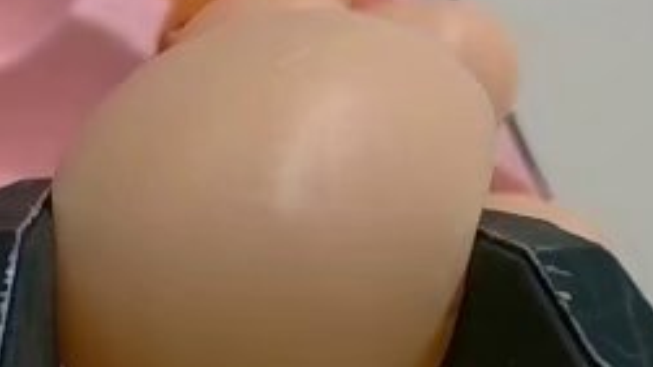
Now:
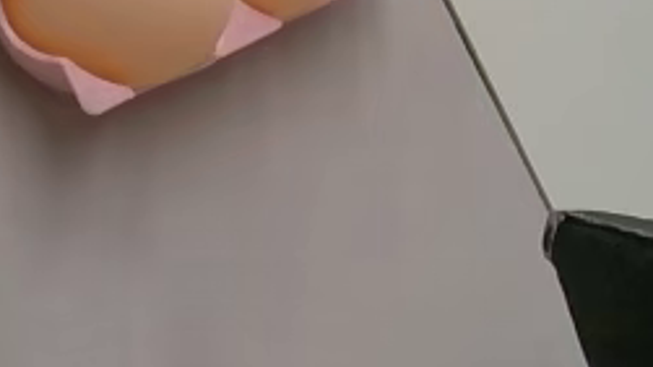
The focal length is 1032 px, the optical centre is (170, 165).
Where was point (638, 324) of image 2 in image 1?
on the gripper
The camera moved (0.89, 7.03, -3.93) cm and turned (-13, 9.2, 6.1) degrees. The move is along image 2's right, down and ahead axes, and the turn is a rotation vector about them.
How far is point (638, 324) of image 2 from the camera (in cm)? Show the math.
In image 1: it moves with the camera, so can't triangulate
Estimated depth ≈ 8.7 cm
